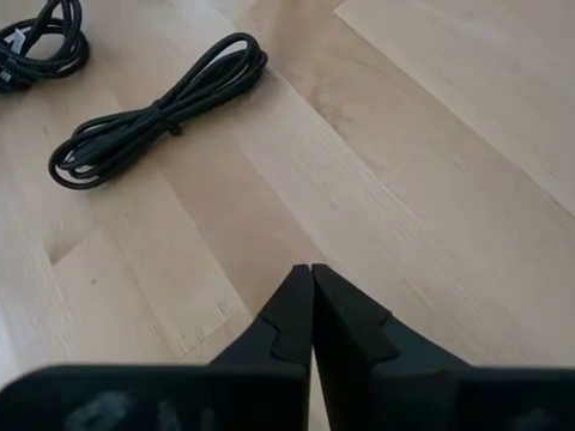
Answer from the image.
| the spot at pixel (x=525, y=71) camera distance | 20 centimetres |
| the spot at pixel (x=189, y=85) camera distance | 23 centimetres |
| the spot at pixel (x=242, y=107) camera distance | 24 centimetres |
| the spot at pixel (x=514, y=204) camera distance | 18 centimetres |
| the spot at pixel (x=417, y=231) camera distance | 19 centimetres |
| the spot at pixel (x=278, y=61) camera distance | 24 centimetres |
